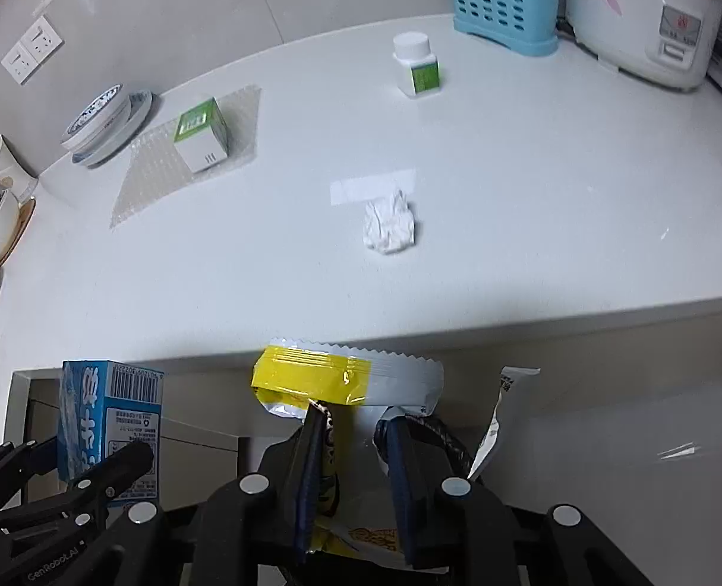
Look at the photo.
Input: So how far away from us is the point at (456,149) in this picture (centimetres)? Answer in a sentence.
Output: The depth of the point at (456,149) is 31.0 centimetres.
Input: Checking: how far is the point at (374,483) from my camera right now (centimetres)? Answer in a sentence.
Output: Relative to the camera, the point at (374,483) sits at a depth of 10.6 centimetres.
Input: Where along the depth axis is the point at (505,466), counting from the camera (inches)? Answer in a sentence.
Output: From the viewpoint of this photo, the point at (505,466) is 34.7 inches away.
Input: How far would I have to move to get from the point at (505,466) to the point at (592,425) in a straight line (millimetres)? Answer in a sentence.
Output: The straight-line distance between the point at (505,466) and the point at (592,425) is 296 millimetres.
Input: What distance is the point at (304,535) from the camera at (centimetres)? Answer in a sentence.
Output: In camera coordinates, the point at (304,535) has a depth of 6.5 centimetres.
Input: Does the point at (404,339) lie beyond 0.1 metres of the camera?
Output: yes
